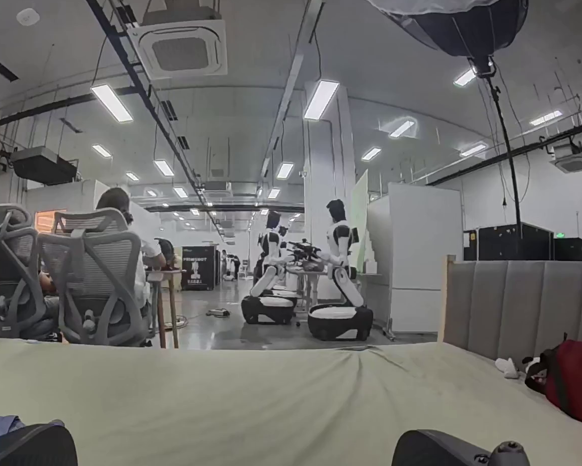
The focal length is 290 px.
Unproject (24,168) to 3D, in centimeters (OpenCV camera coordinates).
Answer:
(-579.4, -189.2, 452.5)

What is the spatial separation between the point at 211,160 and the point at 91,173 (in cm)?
347.4

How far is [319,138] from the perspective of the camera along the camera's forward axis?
644.8 cm

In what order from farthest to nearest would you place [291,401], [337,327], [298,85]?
1. [298,85]
2. [337,327]
3. [291,401]

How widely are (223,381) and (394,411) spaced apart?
1.415 ft

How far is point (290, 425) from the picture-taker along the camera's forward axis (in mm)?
452

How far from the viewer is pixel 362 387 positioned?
2.135 feet

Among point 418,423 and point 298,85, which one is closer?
point 418,423

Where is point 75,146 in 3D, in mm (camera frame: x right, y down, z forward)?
(-5404, -2610, 5927)

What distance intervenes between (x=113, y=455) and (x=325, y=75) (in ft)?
22.93

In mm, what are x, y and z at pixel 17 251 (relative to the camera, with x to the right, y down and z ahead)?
(-1356, 11, 996)

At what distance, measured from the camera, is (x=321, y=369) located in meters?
0.79

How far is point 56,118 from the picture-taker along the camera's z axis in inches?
208.19

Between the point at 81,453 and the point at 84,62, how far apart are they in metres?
6.26

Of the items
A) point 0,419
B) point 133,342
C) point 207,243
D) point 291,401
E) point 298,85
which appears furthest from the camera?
point 207,243

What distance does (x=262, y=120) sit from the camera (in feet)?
23.93

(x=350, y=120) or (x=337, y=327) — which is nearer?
(x=337, y=327)

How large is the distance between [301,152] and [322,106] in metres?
2.82

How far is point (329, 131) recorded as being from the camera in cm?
645.5

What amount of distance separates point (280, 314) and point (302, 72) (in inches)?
197.92

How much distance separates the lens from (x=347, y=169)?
20.890ft

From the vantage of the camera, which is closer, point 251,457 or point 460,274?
point 251,457

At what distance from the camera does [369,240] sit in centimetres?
398.8
